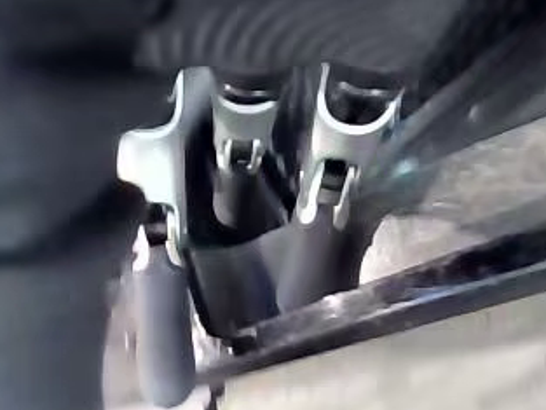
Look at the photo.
### Estimate how far from the lens the spot at pixel column 372, row 107 is. Measure in inches. Format: JSON
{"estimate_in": 4.8}

### How far from the camera would you say the spot at pixel column 126, row 215 is, in inches? Format: JSON
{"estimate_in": 2.3}

### Tell me the distance from the viewpoint to the spot at pixel column 330, row 293. Measure in inches. Format: JSON
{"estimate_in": 7.0}

